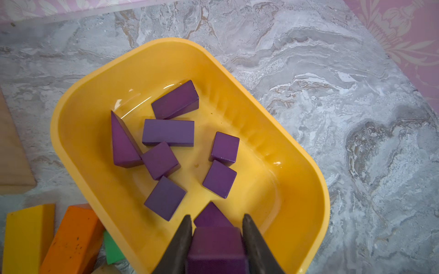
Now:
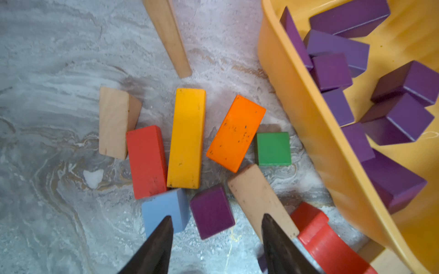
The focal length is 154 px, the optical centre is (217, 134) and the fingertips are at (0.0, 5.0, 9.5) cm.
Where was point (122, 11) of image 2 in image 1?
out of view
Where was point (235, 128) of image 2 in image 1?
[66, 244]
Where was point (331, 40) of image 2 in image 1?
[163, 125]
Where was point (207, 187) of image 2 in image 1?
out of view
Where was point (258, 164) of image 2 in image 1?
[106, 264]
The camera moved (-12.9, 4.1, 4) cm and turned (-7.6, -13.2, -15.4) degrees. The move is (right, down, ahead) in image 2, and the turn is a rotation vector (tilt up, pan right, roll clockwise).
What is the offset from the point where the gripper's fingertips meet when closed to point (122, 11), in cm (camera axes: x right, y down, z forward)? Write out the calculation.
Match in image 1: out of view, so can't triangulate
Depth by eye ≈ 18.7 cm
Right of the camera ≈ -11.6 cm
Down from the camera ≈ -14.0 cm
Offset = (right, down, depth) - fingertips = (-11.6, -14.0, 18.7) - (0.0, 5.0, 9.5) = (-11.6, -19.0, 9.2) cm
Between the fingers? no
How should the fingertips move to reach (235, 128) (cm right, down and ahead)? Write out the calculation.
Match in image 1: (66, 244)
Lens distortion: small
Without the rotation = (66, 244) rotated by (7.6, 13.2, 15.4) degrees = (114, 171)
Disparity in x = 114 - 235 = -121 px
Pixels from centre = 114 - 217 = -103 px
Depth = (focal length · move right - pixels from centre · move ahead) / disparity = (154 · (-12.9) - (-103) · 4) / (-121) = (-1986.6 - (-412)) / (-121) = -1574.6 / (-121) = 13.0 cm
Right of the camera = (x - centre x) · depth / focal length = (235 - 217) · 13.0 / 154 = 1.5 cm
Down from the camera = (y - centre y) · depth / focal length = (128 - 134) · 13.0 / 154 = -0.5 cm
Offset = (right, down, depth) - fingertips = (1.5, -0.5, 13.0) - (0.0, 5.0, 9.5) = (1.5, -5.5, 3.5) cm
Between the fingers? no
